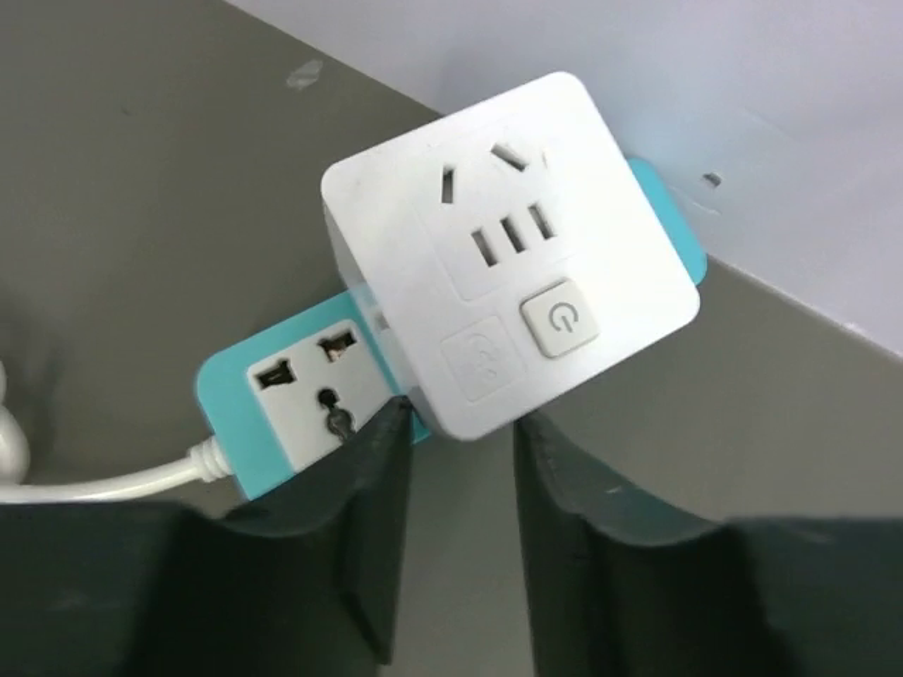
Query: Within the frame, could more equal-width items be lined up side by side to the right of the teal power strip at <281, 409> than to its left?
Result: Yes
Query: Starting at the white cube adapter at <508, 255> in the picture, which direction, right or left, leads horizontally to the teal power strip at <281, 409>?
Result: Left
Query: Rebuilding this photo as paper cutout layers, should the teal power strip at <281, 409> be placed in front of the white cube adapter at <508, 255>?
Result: No
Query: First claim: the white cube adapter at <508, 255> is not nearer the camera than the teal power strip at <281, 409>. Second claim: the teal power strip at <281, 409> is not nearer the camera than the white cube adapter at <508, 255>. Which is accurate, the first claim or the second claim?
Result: The second claim
